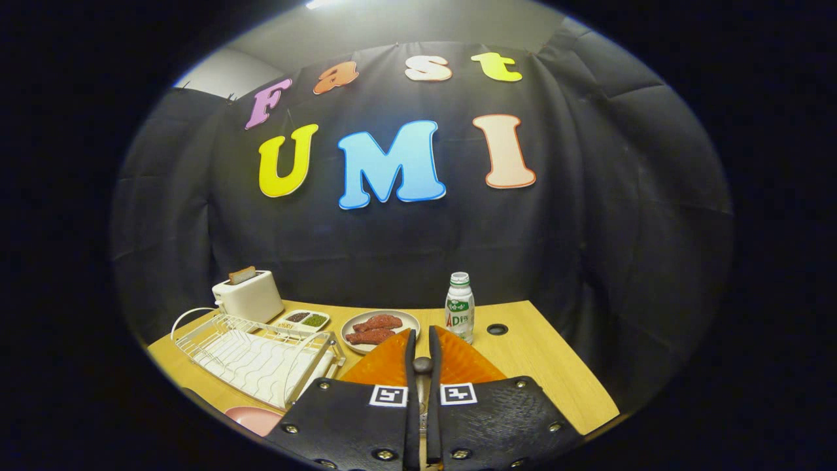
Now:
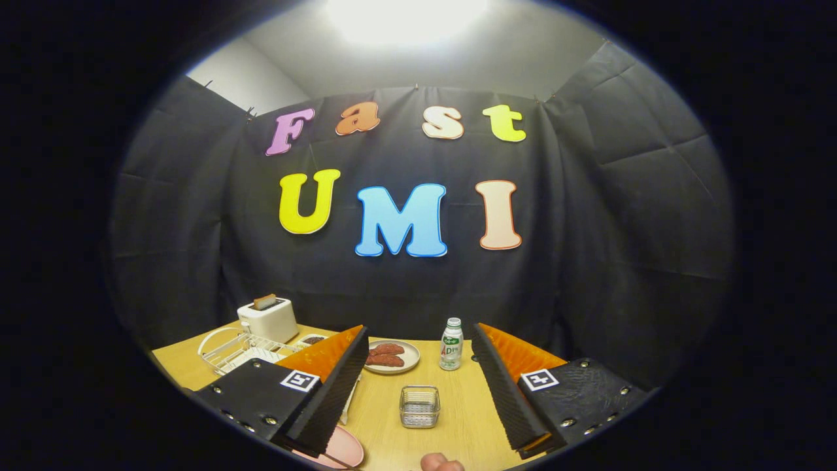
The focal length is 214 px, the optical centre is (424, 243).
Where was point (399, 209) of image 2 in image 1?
[385, 151]
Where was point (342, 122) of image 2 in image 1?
[320, 82]
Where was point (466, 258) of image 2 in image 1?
[470, 201]
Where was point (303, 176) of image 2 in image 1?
[281, 138]
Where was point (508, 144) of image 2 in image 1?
[504, 84]
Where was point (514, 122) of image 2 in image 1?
[507, 65]
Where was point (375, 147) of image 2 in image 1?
[355, 98]
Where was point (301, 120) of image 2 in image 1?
[278, 91]
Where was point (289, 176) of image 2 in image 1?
[267, 141]
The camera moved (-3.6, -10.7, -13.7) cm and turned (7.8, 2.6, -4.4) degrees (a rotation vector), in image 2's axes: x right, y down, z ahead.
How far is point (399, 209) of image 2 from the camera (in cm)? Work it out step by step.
In image 1: (385, 151)
Lens distortion: too large to triangulate
Depth ~ 78.2 cm
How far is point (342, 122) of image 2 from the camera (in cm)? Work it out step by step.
In image 1: (320, 82)
Lens distortion: too large to triangulate
Depth ~ 80.2 cm
